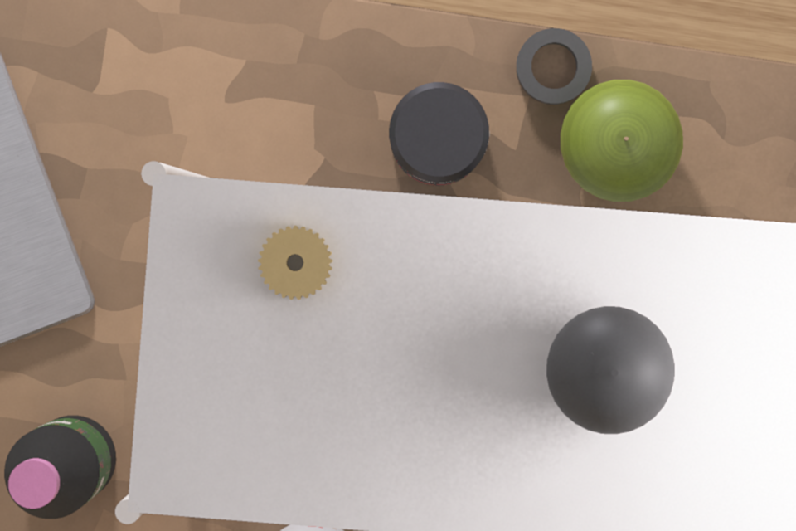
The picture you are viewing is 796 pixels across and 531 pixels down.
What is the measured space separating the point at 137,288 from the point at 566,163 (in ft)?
1.022

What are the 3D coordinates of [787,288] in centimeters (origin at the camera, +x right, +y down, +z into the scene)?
(20.6, 1.2, 164.1)

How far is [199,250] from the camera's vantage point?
1.643m

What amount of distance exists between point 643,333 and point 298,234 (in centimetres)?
19.0

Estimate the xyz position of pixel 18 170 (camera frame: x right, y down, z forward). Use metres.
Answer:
(-0.262, -0.066, 2.141)

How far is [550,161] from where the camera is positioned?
7.058 ft

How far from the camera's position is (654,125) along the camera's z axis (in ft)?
6.818

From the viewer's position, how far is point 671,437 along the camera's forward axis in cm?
164.2

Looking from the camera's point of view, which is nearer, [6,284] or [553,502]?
[553,502]

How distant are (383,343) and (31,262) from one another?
558 mm

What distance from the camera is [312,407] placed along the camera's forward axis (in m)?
1.643

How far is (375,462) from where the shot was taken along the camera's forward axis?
64.69 inches

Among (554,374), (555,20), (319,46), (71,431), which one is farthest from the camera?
(555,20)

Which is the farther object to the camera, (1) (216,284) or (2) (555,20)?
(2) (555,20)

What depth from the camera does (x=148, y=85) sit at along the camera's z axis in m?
2.152

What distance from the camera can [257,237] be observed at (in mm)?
1642

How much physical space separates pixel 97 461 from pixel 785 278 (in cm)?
57.4
